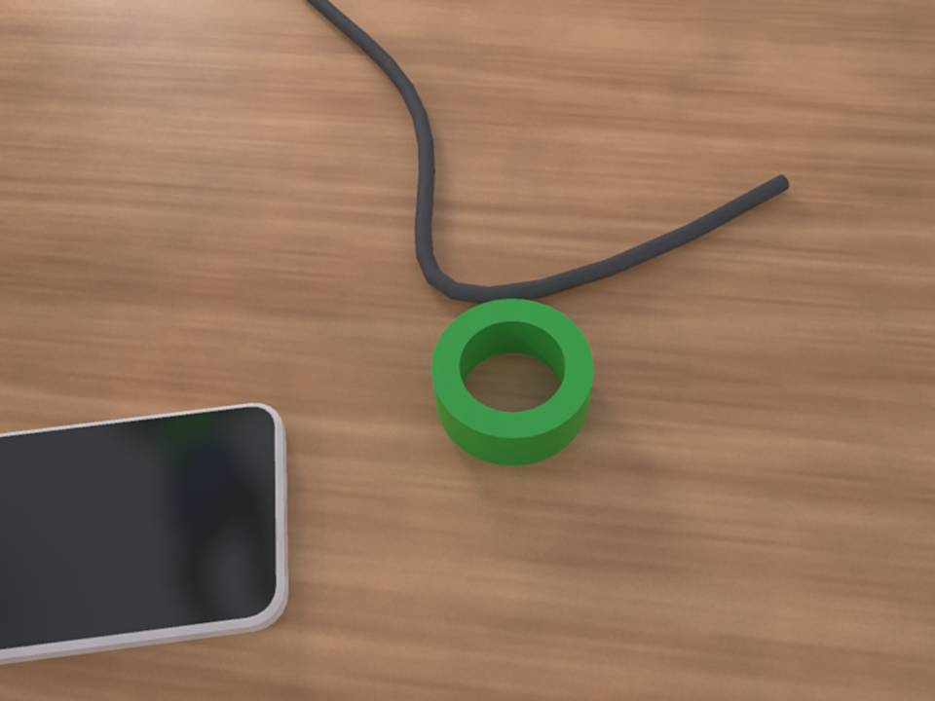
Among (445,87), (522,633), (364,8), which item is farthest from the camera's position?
(364,8)

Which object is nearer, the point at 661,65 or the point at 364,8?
the point at 661,65

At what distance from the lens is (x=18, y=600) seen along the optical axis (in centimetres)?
25.4

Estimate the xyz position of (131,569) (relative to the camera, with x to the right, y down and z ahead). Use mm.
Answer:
(-94, 61, 258)

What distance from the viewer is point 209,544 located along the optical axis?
26.1 centimetres

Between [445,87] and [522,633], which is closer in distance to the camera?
[522,633]

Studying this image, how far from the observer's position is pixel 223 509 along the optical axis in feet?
0.874

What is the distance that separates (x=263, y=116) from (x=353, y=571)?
0.191 meters

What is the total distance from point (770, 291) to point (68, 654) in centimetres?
24.3

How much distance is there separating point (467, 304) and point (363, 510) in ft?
0.263

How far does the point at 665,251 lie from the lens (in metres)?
0.316

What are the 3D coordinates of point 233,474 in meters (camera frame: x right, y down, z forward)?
(-0.069, 0.037, 0.272)

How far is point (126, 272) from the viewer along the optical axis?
324 mm

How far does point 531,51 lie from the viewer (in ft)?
1.238

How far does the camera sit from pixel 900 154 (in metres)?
0.340

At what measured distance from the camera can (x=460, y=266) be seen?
32.0cm

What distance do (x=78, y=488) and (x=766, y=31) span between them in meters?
0.313

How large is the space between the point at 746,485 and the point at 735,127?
14.9 centimetres

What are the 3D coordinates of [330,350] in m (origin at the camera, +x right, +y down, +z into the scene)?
(-0.045, 0.000, 0.304)

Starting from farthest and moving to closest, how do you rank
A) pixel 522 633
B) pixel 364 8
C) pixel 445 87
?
pixel 364 8
pixel 445 87
pixel 522 633

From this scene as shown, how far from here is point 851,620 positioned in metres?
0.251

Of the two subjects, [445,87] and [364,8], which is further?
[364,8]

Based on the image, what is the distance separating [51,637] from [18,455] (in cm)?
5.9
